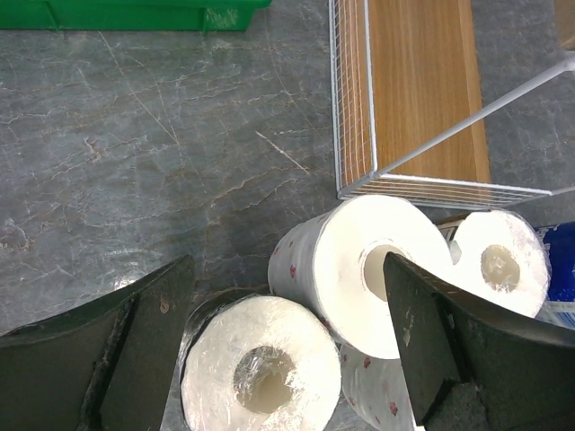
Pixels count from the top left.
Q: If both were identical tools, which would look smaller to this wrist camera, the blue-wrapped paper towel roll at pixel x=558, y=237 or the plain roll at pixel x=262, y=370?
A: the blue-wrapped paper towel roll
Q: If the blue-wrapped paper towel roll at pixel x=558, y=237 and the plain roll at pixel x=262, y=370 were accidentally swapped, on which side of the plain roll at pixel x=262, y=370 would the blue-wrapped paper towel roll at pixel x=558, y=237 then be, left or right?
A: left
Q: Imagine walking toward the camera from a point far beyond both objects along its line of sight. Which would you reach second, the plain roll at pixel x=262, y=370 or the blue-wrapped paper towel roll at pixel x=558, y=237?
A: the plain roll
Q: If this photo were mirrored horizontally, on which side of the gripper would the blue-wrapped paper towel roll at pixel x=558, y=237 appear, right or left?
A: left
